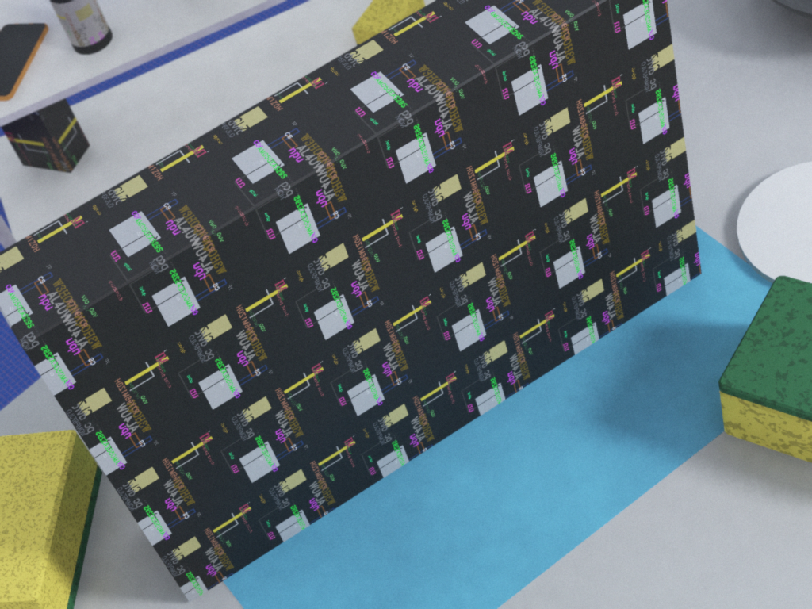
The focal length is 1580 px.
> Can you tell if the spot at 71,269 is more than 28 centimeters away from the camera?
Yes
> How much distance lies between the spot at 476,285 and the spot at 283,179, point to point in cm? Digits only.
12.5
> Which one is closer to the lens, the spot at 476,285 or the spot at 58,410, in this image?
spot at 476,285
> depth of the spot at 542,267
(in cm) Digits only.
71.3
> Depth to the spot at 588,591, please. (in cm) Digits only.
68.3
